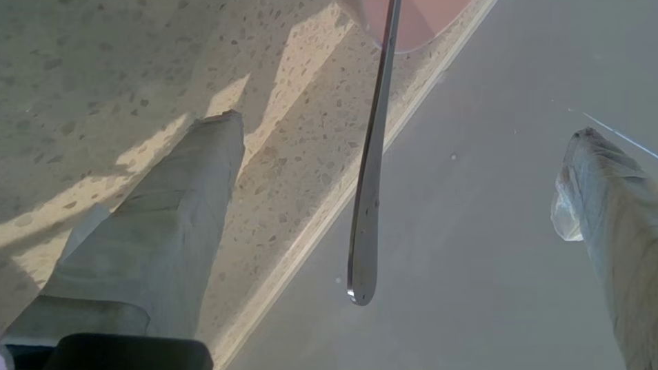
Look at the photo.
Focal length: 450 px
[INFO] the spot at pixel (x=69, y=56) range from camera: 11 centimetres
[INFO] far object the spot at pixel (x=261, y=188) vs the spot at pixel (x=432, y=10): the spot at pixel (x=261, y=188)
[INFO] camera range to the spot at pixel (x=485, y=252): 20 centimetres
